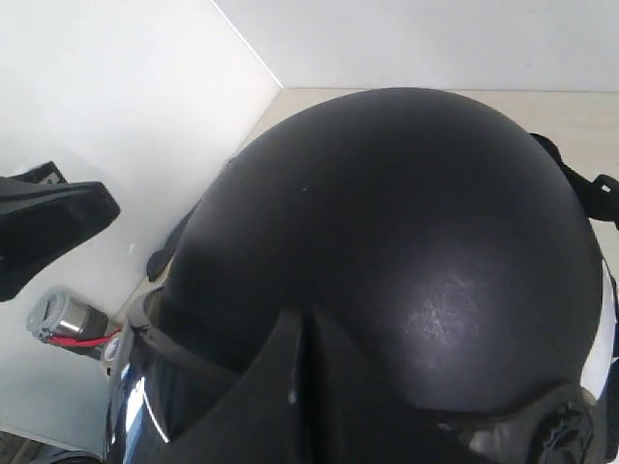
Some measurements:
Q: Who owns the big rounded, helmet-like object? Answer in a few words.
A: Can't tell from the photo.
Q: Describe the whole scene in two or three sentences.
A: A large, shiny black dome that looks like a helmet fills most of the view, resting on a pale surface with a light wall behind it. At the left is a silvery cylindrical object with a red band near it. Dark parts that appear to belong to the gripper reach in from the left edge and the bottom.
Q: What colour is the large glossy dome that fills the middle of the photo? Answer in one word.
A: Black
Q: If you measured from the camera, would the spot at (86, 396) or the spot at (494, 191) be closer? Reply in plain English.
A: It looks like the spot at (494, 191) is nearer.
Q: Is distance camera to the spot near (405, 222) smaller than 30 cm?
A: yep
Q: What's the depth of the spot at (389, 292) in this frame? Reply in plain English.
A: Around 14.2 cm.
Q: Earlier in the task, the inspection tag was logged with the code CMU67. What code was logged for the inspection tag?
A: The inspection tag was logged with the code CMU67.
